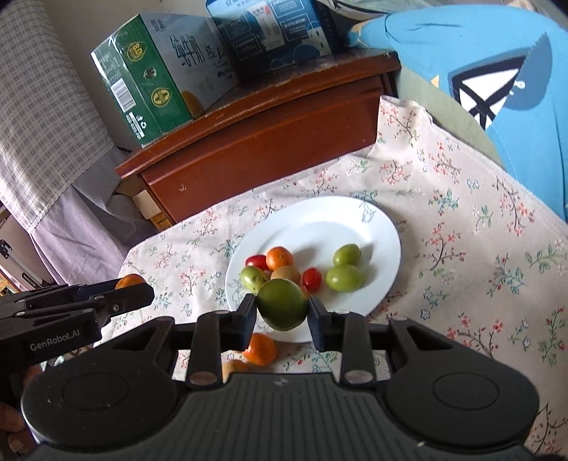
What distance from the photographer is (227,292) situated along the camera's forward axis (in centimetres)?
30.3

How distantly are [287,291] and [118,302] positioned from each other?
113 millimetres

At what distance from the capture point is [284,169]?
1.415 feet

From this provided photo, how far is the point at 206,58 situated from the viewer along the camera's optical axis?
410 millimetres

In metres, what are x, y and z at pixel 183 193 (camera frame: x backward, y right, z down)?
(-0.450, -0.174, -0.082)

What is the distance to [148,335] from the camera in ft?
0.255

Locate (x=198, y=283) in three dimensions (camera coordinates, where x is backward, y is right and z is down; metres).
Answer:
(-0.354, -0.114, 0.063)

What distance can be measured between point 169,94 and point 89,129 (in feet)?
1.369

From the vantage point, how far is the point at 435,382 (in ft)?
0.162

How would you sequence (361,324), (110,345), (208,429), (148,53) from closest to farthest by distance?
(208,429)
(110,345)
(361,324)
(148,53)

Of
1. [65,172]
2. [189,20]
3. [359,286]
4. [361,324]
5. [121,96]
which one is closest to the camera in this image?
[361,324]

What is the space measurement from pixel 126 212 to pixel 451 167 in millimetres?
686

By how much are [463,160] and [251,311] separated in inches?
10.06

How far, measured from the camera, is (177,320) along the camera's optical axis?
1.054 feet

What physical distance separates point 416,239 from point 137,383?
29.2 cm

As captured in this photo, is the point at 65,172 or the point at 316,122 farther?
the point at 65,172

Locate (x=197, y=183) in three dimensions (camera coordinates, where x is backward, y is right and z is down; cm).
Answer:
(-43.9, -14.3, -9.5)

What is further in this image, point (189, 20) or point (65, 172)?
point (65, 172)

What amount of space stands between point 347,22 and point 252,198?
453mm

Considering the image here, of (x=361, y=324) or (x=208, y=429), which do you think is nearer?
(x=208, y=429)

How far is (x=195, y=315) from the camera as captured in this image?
1.034 feet

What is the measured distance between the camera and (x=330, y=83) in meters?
0.319

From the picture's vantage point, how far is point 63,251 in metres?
0.534
